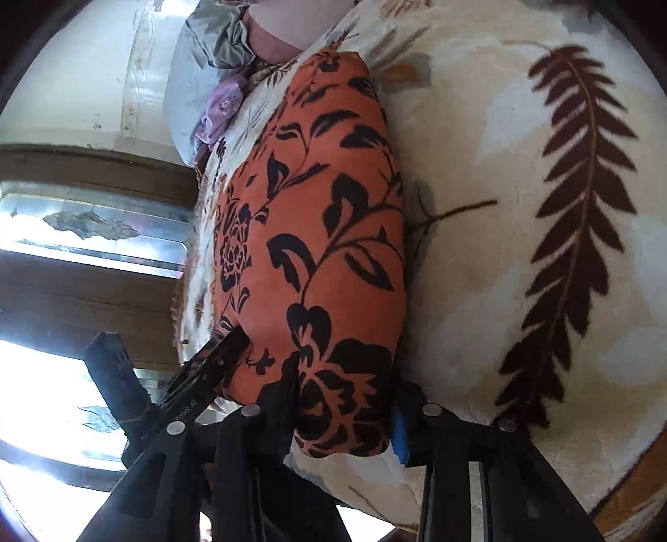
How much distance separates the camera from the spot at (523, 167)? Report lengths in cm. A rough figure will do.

Estimated at 8cm.

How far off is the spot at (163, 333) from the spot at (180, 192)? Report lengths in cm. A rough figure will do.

Just about 68cm.

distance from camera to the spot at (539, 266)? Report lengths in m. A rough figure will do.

The camera is 0.08m from the spot at (539, 266).

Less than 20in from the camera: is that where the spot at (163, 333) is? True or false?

False.

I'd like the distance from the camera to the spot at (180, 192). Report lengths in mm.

About 1022mm from the camera.

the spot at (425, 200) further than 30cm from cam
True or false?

False.

